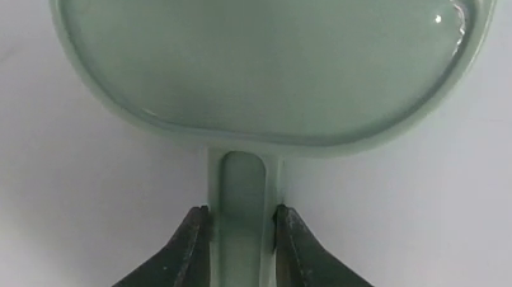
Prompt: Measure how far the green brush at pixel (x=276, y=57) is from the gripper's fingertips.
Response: Approximately 2.1 inches

